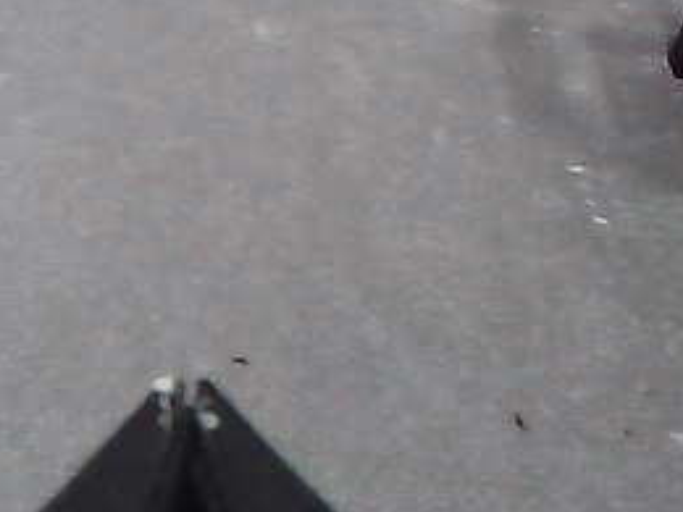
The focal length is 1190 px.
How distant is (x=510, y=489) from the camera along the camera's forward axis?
29.6 centimetres

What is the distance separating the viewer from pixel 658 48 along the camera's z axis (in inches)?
20.10

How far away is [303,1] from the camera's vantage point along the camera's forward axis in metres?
0.487

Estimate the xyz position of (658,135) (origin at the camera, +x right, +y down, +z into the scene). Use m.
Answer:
(0.113, -0.044, 0.449)

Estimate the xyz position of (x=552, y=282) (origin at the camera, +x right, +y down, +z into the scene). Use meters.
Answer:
(0.062, 0.007, 0.365)

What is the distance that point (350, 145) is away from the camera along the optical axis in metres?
0.405

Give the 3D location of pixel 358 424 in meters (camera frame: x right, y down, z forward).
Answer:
(0.004, 0.042, 0.303)

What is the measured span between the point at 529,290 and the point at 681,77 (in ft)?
0.570

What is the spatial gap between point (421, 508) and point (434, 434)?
0.025 meters

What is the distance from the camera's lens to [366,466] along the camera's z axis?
293mm

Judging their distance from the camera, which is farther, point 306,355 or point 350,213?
point 350,213

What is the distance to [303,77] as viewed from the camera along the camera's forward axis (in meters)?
0.436

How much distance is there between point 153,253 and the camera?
13.31 inches

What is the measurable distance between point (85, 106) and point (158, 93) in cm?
2.8

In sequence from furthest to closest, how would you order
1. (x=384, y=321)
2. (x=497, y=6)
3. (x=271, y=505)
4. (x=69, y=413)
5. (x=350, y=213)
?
(x=497, y=6)
(x=350, y=213)
(x=384, y=321)
(x=69, y=413)
(x=271, y=505)

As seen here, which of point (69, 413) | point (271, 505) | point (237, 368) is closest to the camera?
point (271, 505)

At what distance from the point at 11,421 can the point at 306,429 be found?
72 mm

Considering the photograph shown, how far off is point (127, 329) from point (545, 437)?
11.0cm

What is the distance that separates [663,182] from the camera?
1.388 ft

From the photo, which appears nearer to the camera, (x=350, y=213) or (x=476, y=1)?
(x=350, y=213)

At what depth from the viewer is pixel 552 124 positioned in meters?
0.442

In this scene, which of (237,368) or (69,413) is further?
(237,368)

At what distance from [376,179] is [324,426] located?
0.115 metres
